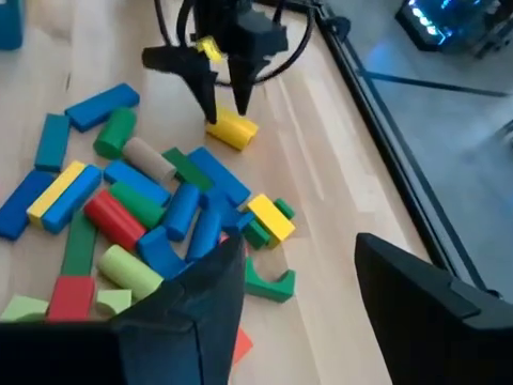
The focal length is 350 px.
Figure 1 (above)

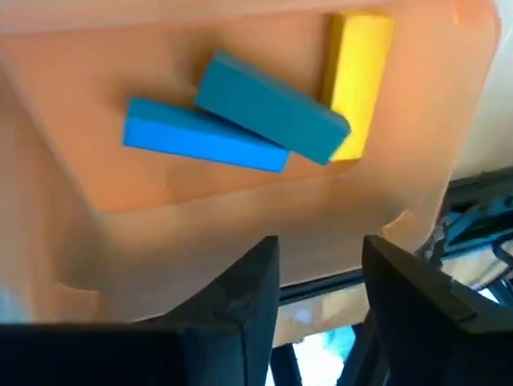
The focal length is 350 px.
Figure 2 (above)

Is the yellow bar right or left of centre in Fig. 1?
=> left
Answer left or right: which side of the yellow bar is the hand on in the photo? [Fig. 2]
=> left
